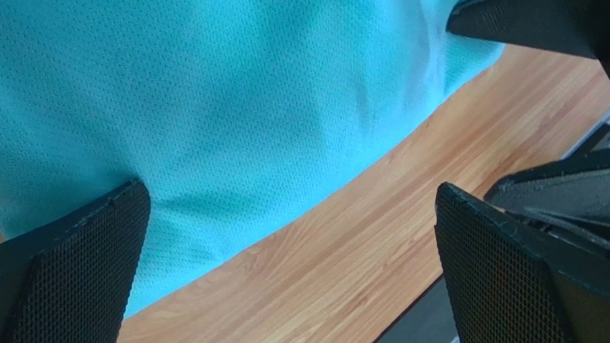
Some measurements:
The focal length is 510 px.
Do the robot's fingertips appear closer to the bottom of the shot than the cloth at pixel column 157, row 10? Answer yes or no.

yes

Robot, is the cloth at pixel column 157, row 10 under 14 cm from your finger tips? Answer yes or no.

yes

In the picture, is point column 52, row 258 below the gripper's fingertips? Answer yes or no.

yes

